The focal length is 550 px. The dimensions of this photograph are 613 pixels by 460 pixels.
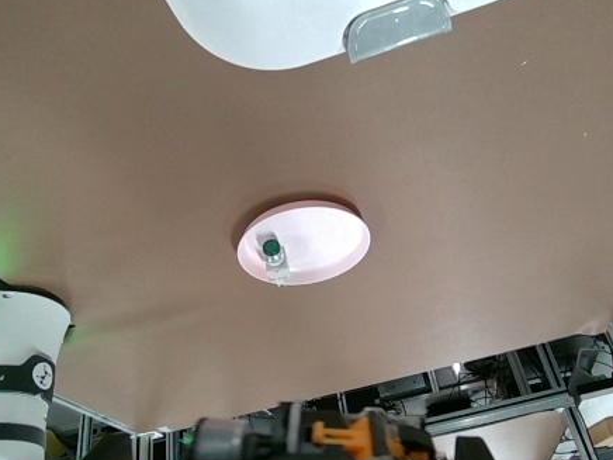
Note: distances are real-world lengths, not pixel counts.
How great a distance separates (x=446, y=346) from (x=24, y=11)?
38.34 inches

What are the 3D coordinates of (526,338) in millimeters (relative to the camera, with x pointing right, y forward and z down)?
(490, 1180, 241)

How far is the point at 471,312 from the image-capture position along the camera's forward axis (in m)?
1.028

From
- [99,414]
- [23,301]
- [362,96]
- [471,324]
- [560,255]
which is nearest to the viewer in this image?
[362,96]

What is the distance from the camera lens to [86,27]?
471 millimetres

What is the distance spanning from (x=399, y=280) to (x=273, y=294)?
20.9 centimetres

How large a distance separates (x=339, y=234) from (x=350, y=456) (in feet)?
1.957

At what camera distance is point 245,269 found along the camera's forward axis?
76.3cm

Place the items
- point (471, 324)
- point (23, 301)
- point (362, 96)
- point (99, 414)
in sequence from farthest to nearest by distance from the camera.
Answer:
point (99, 414), point (471, 324), point (23, 301), point (362, 96)

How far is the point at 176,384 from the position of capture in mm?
1111

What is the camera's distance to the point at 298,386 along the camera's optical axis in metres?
1.218

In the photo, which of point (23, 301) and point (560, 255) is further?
point (560, 255)

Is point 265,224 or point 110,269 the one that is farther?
point 110,269

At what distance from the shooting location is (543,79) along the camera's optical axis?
0.580 m

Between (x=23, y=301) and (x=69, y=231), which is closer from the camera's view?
(x=69, y=231)

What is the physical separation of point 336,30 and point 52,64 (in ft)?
0.968

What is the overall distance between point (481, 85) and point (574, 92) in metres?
0.116

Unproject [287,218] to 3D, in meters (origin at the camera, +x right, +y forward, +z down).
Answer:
(-0.024, 0.700, -0.014)

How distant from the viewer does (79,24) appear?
18.42 inches

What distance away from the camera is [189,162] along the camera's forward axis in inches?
24.06

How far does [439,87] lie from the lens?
1.872 ft

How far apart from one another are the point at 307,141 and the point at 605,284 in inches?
28.67

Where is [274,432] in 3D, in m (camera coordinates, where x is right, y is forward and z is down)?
(-0.010, 0.169, 0.064)
